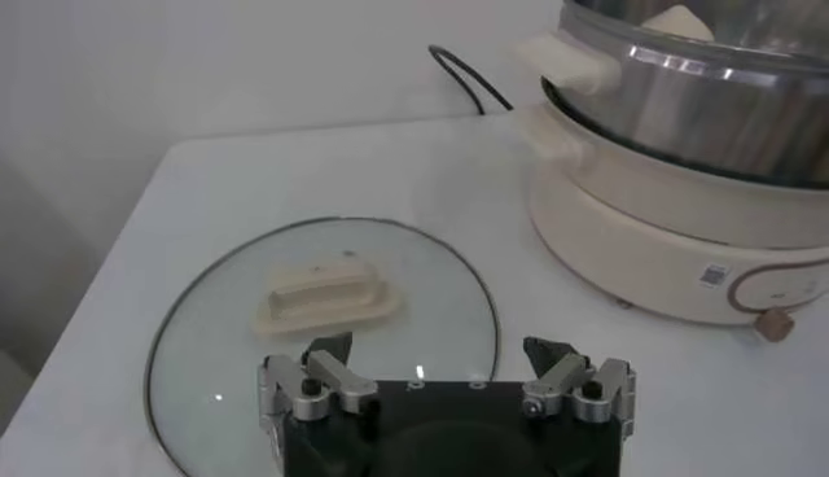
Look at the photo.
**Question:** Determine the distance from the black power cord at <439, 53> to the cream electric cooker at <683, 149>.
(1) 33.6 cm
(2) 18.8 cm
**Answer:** 1

